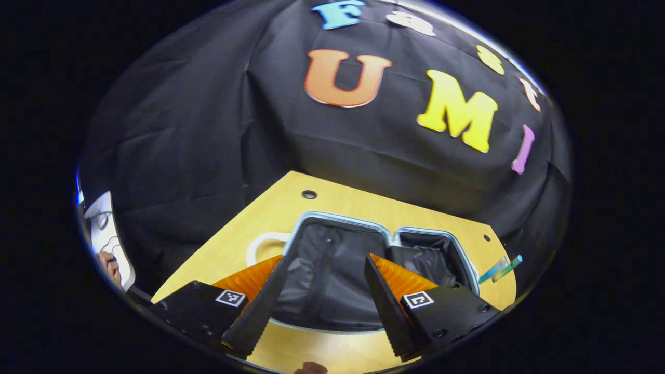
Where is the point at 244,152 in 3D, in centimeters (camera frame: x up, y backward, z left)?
(19.7, -66.0, 39.7)

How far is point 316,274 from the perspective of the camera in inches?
9.98

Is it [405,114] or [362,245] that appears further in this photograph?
[405,114]

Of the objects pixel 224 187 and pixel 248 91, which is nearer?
pixel 248 91

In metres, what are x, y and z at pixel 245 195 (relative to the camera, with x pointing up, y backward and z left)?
(-0.024, -0.763, 0.440)

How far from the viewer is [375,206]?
1.940ft

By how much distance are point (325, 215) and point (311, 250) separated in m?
0.105

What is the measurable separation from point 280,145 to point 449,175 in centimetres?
73.3

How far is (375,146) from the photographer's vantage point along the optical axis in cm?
59.0

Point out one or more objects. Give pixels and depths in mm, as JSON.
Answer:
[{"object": "white handle", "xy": [253, 249], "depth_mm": 242}, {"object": "small pale suitcase", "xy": [343, 224], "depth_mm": 379}, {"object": "wooden table", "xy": [364, 205], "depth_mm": 581}]

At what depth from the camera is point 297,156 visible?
2.199 feet

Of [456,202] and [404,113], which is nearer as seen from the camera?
[404,113]

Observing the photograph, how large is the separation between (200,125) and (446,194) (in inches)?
42.95

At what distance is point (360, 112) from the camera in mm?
543

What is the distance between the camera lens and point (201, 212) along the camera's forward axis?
61.5cm

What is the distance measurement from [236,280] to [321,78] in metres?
0.696

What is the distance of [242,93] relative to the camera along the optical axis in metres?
0.518

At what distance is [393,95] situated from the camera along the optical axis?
0.483 meters
